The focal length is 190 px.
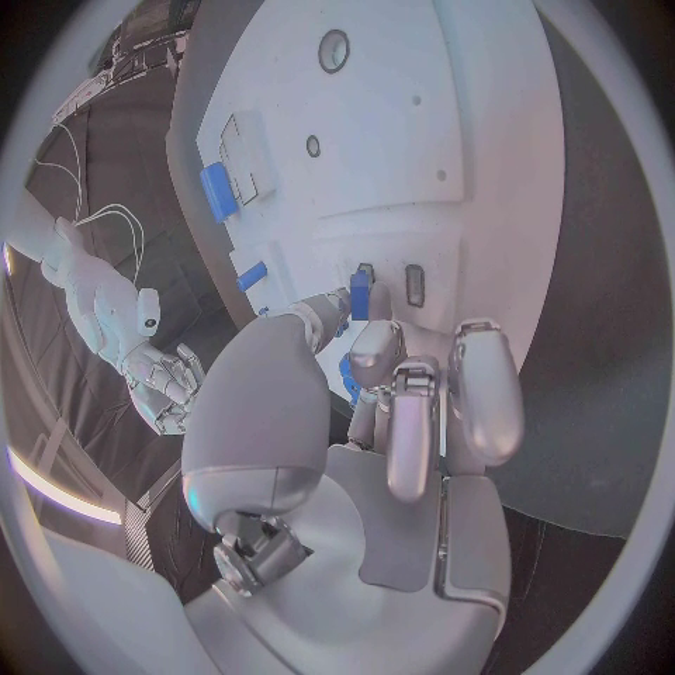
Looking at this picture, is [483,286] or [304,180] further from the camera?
[304,180]

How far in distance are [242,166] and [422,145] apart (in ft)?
0.516

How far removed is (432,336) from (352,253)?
0.076 metres

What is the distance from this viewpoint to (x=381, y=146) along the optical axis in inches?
3.10

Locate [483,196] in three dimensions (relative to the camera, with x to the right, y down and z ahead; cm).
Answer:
(6.7, -5.4, 6.6)

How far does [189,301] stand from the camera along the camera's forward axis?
0.866 meters

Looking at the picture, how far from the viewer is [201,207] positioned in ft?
1.025

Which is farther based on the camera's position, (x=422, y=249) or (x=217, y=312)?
(x=217, y=312)

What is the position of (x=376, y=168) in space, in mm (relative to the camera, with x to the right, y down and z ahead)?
(19, -74, 87)

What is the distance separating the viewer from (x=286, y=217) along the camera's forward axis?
16.2cm

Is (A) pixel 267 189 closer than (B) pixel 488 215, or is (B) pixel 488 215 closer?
(B) pixel 488 215

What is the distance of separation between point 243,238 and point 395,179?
0.233 metres

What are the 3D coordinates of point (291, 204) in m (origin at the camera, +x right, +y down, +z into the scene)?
(-0.042, -0.094, 0.148)

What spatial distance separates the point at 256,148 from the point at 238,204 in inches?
3.95

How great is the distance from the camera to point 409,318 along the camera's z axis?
12.8 centimetres

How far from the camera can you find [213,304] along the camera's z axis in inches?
39.46

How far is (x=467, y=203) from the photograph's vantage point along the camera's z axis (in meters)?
0.073

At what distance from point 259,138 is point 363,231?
115 millimetres

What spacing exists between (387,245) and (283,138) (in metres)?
0.105

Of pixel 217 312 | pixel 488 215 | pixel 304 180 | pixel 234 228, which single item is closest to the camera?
pixel 488 215

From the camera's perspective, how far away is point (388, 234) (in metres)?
0.108

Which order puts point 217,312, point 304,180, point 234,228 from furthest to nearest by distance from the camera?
point 217,312 > point 234,228 > point 304,180

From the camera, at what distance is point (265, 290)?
25.0cm
